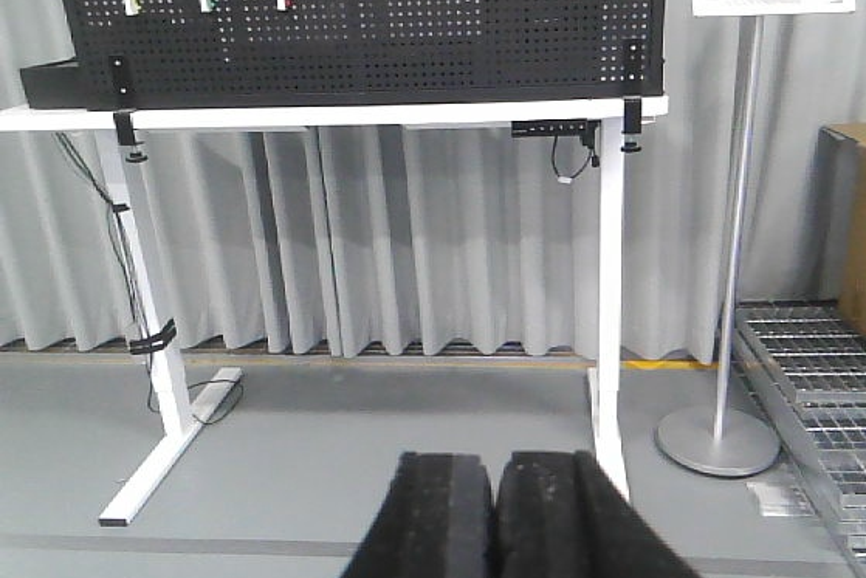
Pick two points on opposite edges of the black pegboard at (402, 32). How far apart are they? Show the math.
Physical span ≈ 98.1 cm
Edges: (72, 32), (662, 32)
Apparent span = 662 - 72 = 590 px
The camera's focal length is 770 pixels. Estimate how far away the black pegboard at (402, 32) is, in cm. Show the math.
Depth = focal length * physical span / apparent span = 770 * 98.1 / 590 = 128.0 cm
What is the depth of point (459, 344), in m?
2.309
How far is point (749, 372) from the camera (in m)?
2.009
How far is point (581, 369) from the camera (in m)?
2.200
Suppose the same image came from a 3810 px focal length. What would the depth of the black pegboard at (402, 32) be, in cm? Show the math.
Depth = focal length * physical span / apparent span = 3810 * 98.1 / 590 = 633.5 cm
